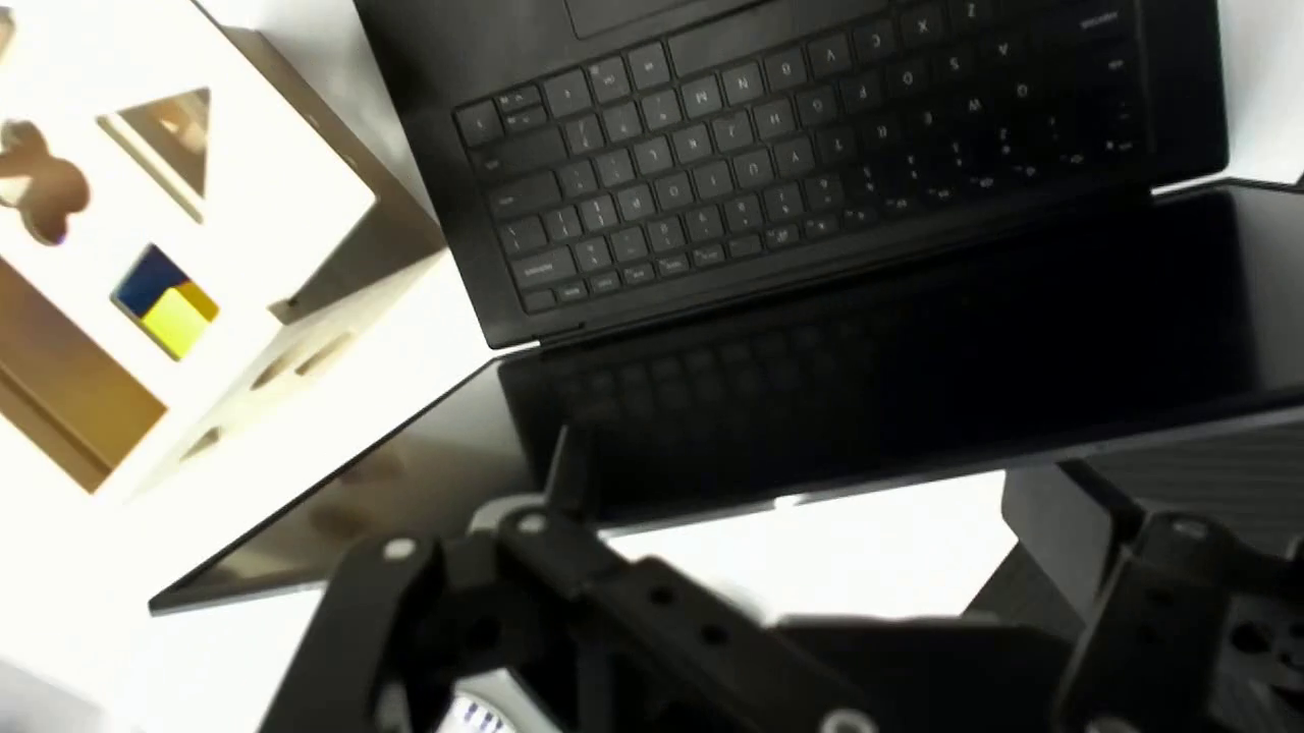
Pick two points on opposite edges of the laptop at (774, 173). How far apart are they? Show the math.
Physical size ≈ 33.5 cm
Endpoints: (422, 173), (1207, 173)
Apparent size = 1207 − 422 = 785 px
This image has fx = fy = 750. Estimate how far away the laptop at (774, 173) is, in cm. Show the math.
Distance from the camera = focal length × physical size / apparent size = 750 × 33.5 / 785 = 32.0 cm
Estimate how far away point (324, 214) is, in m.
0.248
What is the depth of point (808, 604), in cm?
42.7
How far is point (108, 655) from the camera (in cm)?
55.9
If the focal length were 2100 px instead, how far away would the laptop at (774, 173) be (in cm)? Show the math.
Distance from the camera = focal length × physical size / apparent size = 2100 × 33.5 / 785 = 89.6 cm
